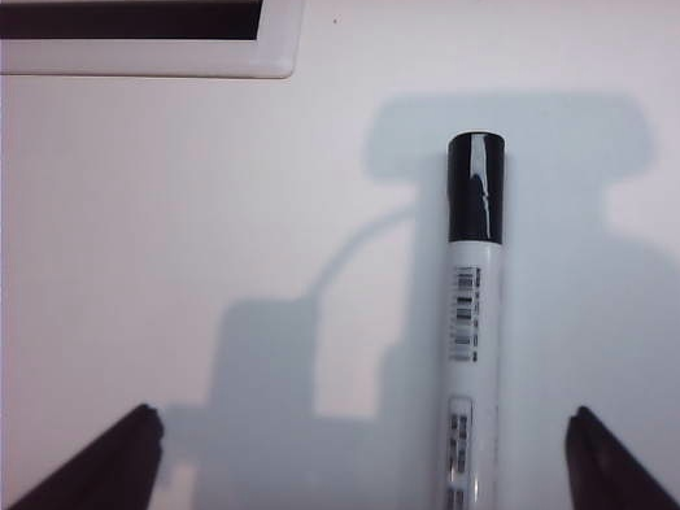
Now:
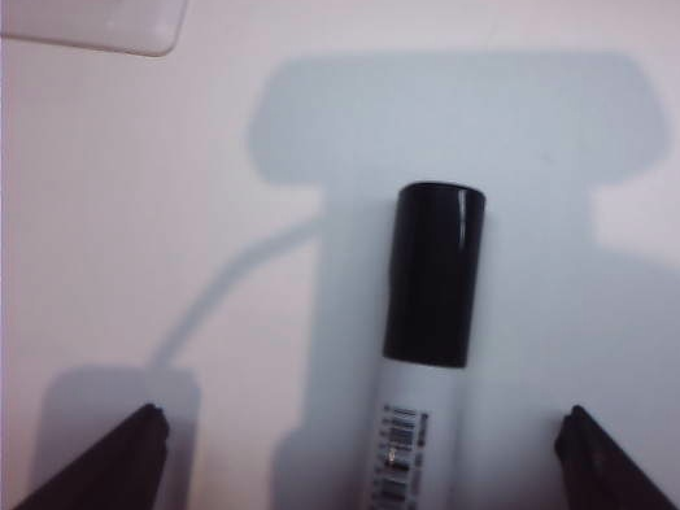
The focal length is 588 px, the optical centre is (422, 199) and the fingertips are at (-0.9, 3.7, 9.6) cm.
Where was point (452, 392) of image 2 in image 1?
[494, 257]
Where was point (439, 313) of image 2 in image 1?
[481, 211]
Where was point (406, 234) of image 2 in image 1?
[456, 166]
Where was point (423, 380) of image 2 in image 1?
[475, 250]
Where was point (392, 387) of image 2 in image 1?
[456, 257]
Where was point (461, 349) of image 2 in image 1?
[497, 233]
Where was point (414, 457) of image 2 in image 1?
[474, 293]
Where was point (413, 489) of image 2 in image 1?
[475, 312]
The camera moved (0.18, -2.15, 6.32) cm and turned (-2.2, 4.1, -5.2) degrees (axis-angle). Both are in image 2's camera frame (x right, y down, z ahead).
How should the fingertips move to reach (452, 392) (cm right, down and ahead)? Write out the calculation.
In image 1: (494, 257)
Lens distortion: small
Corrected for the turn = (494, 257) rotated by (2.2, -4.1, 5.2) degrees = (447, 238)
Parallax in y = 238 - 392 = -154 px
Pixels from centre = 238 - 199 = 39 px
Depth = (focal length · move down - pixels from centre · move ahead) / parallax = (588 · (-2.15) - 39 · 6.32) / (-154) = (-1264.2 - 246.48) / (-154) = -1510.68 / (-154) = 9.8 cm
Right of the camera = (x - centre x) · depth / focal length = (452 - 422) · 9.8 / 588 = 0.5 cm
Down from the camera = (y - centre y) · depth / focal length = (392 - 199) · 9.8 / 588 = 3.2 cm
Offset = (right, down, depth) - fingertips = (0.5, 3.2, 9.8) - (-0.9, 3.7, 9.6) = (1.4, -0.5, 0.2) cm
Between the fingers? yes
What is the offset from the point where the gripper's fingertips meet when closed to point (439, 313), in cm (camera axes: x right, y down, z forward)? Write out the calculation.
In image 1: (481, 211)
Lens distortion: small
Corrected for the turn = (481, 211) rotated by (2.2, -4.1, 5.2) degrees = (438, 192)
Parallax in y = 192 - 313 = -121 px
Pixels from centre = 192 - 199 = -7 px
Depth = (focal length · move down - pixels from centre · move ahead) / parallax = (588 · (-2.15) - (-7) · 6.32) / (-121) = (-1264.2 - (-44.24)) / (-121) = -1219.96 / (-121) = 10.1 cm
Right of the camera = (x - centre x) · depth / focal length = (439 - 422) · 10.1 / 588 = 0.3 cm
Down from the camera = (y - centre y) · depth / focal length = (313 - 199) · 10.1 / 588 = 2.0 cm
Offset = (right, down, depth) - fingertips = (0.3, 2.0, 10.1) - (-0.9, 3.7, 9.6) = (1.2, -1.7, 0.5) cm
Between the fingers? maybe
